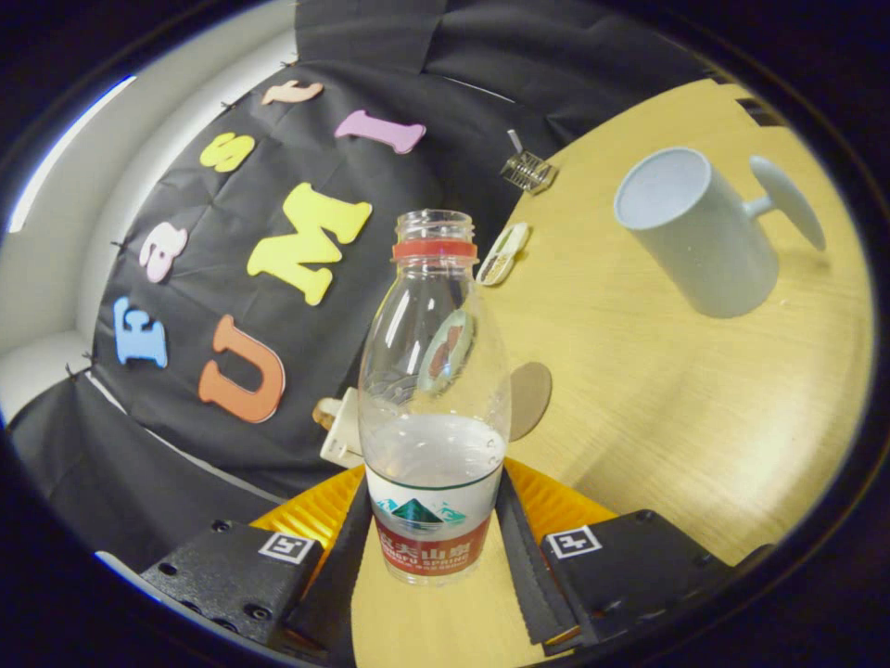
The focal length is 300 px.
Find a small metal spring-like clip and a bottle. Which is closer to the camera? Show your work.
Small metal spring-like clip: pixel (529, 173), depth ≈ 55.0 cm
Bottle: pixel (435, 378), depth ≈ 9.3 cm
Comparison: 9.3 < 55.0
Closer to the camera: bottle
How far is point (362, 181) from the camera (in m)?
0.748
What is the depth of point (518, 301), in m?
0.483
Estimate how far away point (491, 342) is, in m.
0.100
